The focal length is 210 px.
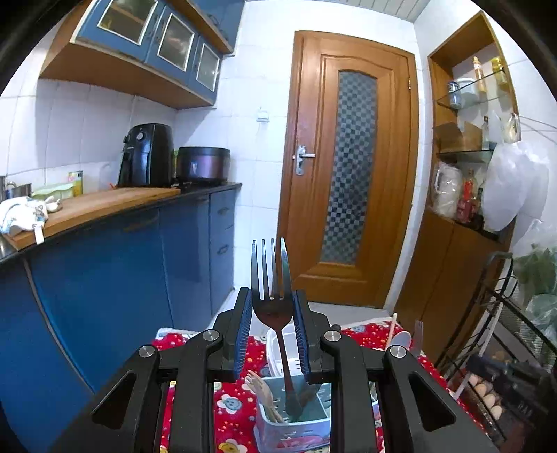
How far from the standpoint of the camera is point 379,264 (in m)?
1.352

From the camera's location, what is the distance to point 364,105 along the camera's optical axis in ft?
3.518

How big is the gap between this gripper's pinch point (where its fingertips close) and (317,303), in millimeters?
1474

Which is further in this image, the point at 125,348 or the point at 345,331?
the point at 125,348

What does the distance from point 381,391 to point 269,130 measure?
137.8cm

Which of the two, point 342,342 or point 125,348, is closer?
point 342,342

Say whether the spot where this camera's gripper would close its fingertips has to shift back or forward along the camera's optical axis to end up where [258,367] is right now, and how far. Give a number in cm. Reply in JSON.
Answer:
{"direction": "forward", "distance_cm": 21.3}

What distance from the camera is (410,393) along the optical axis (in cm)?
4.3

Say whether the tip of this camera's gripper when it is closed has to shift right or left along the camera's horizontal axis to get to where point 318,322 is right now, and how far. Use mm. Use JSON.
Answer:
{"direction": "right", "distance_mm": 20}

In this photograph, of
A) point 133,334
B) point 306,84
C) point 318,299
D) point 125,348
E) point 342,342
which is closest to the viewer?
point 342,342

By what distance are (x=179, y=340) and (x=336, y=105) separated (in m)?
1.378

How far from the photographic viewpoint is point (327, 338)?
7.7 centimetres

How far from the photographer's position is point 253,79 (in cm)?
112.5

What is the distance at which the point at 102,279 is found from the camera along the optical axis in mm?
400

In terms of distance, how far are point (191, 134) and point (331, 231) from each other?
115.4 centimetres

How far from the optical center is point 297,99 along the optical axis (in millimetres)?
1118

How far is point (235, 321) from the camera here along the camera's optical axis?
9.1 cm

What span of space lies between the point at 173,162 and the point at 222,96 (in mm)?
684

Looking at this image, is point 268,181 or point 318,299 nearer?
point 268,181

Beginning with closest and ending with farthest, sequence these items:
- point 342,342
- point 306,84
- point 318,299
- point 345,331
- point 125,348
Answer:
point 342,342 → point 345,331 → point 125,348 → point 306,84 → point 318,299

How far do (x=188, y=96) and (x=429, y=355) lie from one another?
1.919 metres

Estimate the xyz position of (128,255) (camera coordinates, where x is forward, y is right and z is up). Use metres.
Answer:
(0.497, -0.404, -0.047)

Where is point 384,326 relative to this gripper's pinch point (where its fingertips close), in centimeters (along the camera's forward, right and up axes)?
(31.2, 26.8, -17.8)

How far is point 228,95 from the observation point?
1.177 m

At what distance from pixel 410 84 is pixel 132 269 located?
5.876 feet

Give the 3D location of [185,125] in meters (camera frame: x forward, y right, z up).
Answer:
(1.273, -0.626, 0.794)

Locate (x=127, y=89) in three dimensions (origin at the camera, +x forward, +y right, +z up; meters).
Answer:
(0.697, -0.740, 0.753)
